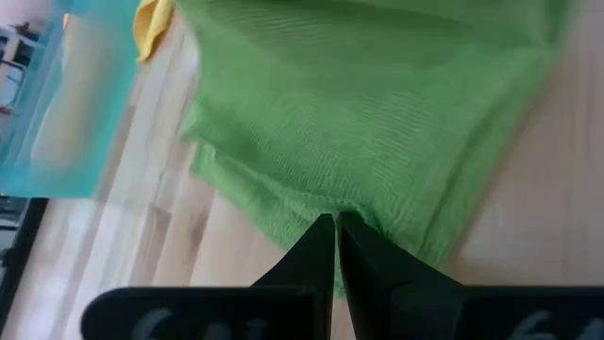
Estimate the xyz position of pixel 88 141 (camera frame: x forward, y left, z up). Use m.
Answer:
(0.327, 0.234, 0.035)

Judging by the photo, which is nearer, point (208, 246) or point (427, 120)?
point (427, 120)

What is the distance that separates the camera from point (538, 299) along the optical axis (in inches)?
1.35

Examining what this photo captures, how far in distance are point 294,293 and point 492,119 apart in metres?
0.096

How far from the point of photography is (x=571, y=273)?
8.0cm

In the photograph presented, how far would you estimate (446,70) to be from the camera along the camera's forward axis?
0.372 ft

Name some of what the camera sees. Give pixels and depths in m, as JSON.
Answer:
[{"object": "green towel", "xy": [377, 124], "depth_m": 0.126}]

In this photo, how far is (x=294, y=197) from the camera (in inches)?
5.53

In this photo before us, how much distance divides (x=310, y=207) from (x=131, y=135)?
0.813 ft

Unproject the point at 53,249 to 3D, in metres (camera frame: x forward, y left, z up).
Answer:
(0.375, 0.312, -0.095)

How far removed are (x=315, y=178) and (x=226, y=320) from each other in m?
0.105

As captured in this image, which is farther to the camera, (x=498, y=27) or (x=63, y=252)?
(x=63, y=252)

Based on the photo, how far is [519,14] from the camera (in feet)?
0.334

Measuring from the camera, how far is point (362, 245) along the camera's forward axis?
3.06 inches

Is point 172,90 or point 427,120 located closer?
point 427,120

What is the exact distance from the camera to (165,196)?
228 millimetres

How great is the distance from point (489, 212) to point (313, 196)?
6.6 centimetres

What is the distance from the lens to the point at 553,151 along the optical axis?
0.291 ft
